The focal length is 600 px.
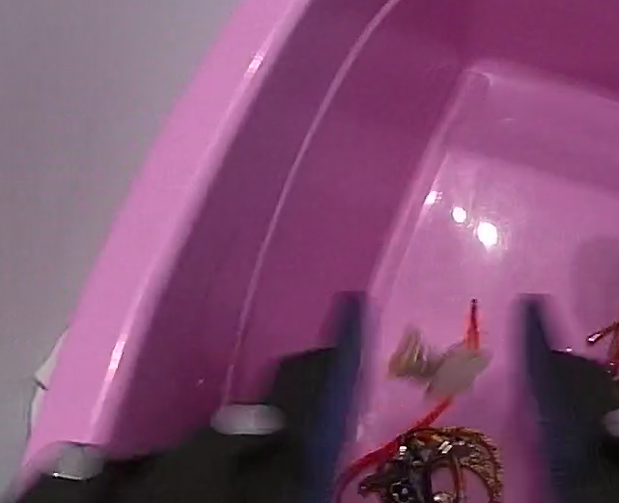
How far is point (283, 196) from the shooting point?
0.479 feet

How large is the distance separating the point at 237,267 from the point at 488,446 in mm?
175

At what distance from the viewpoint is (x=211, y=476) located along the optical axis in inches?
2.93

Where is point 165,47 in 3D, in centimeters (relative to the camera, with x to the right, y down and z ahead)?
(-7.5, -9.7, 27.8)

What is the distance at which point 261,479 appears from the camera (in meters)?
0.079

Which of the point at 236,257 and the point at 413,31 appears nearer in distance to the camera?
the point at 236,257

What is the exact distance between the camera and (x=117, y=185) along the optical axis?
299 mm

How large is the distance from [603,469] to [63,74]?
236mm

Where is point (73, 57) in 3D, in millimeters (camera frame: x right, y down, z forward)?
(-103, -76, 229)

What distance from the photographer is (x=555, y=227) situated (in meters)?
0.281

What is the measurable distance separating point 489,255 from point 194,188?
206mm

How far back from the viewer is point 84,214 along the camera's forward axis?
285 millimetres

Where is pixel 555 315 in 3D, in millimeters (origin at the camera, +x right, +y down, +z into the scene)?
(116, 33, 267)

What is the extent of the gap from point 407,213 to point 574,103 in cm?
11.7

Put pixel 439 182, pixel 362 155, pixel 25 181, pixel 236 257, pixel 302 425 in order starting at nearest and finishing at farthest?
pixel 302 425 → pixel 236 257 → pixel 362 155 → pixel 25 181 → pixel 439 182

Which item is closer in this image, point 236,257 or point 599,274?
point 236,257

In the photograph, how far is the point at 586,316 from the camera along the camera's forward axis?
0.870 feet

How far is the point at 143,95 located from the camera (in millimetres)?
282

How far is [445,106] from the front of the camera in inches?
11.98

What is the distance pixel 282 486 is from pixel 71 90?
21.2 cm

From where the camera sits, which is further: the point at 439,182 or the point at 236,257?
the point at 439,182

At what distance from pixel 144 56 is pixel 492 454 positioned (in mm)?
245

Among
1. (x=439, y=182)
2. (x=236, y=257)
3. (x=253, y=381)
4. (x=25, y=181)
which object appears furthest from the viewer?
(x=439, y=182)
